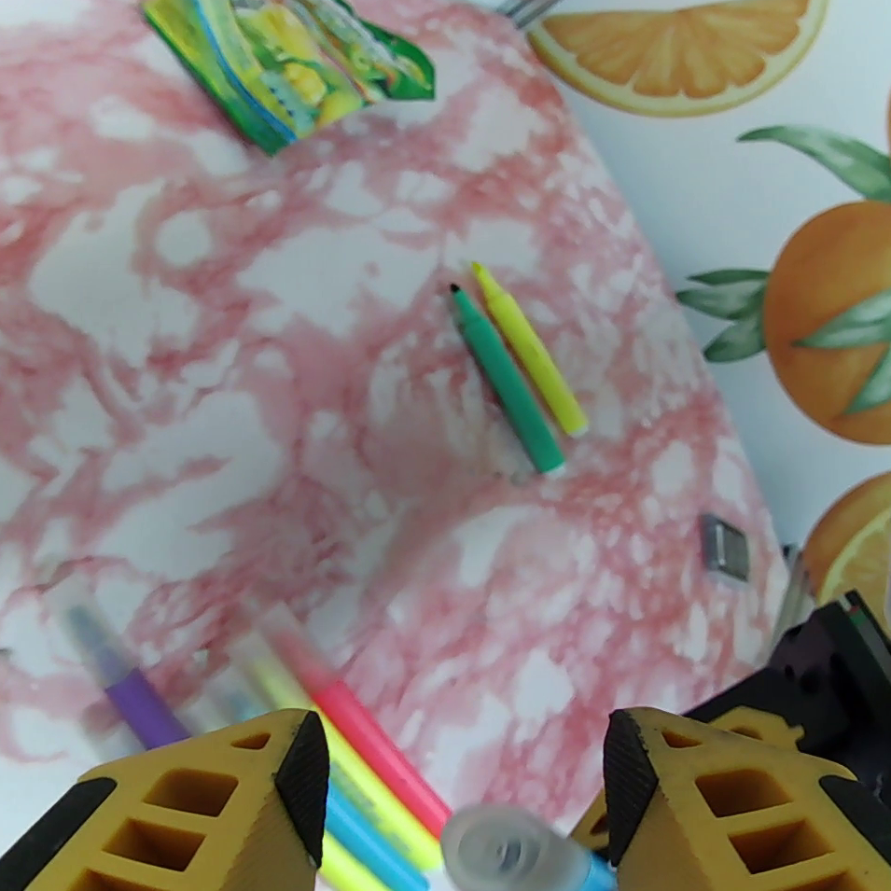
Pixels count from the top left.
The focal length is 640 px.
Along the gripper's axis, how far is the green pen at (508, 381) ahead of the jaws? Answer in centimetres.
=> That'd be 25.8 centimetres.
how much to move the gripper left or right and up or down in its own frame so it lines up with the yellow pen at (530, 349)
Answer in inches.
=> You'd move 2.3 inches right and 1.8 inches down.
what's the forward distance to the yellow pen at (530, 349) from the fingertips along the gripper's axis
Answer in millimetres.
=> 286 millimetres more.
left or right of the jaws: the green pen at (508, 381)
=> Confirmed: right.
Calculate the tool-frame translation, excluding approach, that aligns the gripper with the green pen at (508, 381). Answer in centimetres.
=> Move 4.1 centimetres right and 5.3 centimetres down.
